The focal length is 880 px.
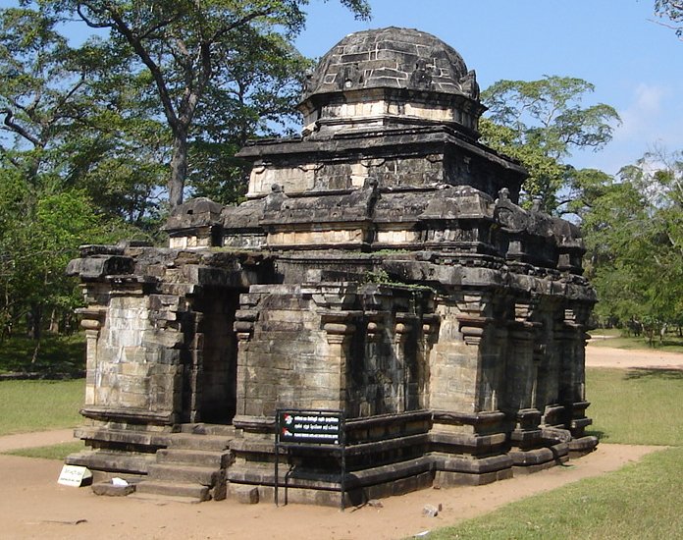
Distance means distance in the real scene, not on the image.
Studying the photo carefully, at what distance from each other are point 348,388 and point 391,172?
19.6 ft

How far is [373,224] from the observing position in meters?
14.9

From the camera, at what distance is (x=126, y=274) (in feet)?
41.3

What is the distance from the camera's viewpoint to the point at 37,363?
108 ft

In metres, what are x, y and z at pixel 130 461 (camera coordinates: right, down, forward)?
(-2.94, 2.67, 12.24)

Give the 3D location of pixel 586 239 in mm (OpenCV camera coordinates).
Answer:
(13221, -1669, 47500)

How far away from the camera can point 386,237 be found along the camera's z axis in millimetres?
14797

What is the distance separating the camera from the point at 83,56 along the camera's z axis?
32.8m

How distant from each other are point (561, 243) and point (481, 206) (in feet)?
13.5

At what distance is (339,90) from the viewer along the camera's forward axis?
17.6 metres

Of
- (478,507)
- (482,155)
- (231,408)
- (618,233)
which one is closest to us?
(478,507)

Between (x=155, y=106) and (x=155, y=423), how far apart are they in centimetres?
2934

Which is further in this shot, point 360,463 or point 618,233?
point 618,233

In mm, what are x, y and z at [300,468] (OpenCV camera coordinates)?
(-518, 2525, 11180)

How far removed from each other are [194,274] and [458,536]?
5.40m

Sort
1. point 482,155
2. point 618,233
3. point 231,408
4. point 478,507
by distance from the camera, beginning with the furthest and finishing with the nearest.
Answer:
point 618,233 → point 482,155 → point 231,408 → point 478,507

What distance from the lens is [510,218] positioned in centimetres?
1566

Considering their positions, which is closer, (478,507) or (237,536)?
(237,536)

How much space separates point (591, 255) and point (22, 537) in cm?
5225

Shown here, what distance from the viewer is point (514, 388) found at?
47.1 feet

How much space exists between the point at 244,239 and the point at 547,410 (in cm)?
637

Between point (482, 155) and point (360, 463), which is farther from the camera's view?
point (482, 155)

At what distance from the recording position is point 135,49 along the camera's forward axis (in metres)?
30.6
